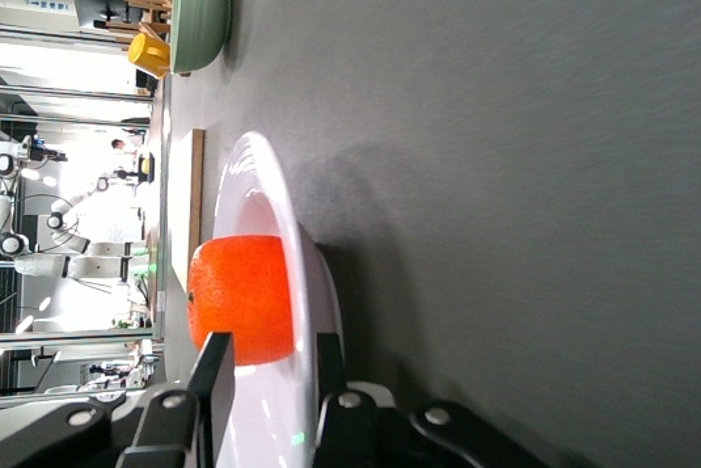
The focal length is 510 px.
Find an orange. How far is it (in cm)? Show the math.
Pixel: (240, 295)
Edge pixels: (233, 236), (243, 363)
Size in pixels = √((243 - 233)² + (363 - 236)²) = 127 px
Physical size ≈ 5.6 cm
Depth = focal length · physical size / size in pixels = 510 · 5.6 / 127 = 22.5 cm
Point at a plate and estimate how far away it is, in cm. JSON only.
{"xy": [266, 455], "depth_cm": 26.8}
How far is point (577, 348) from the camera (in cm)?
10.4
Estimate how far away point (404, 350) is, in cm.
17.0
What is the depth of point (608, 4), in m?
0.10
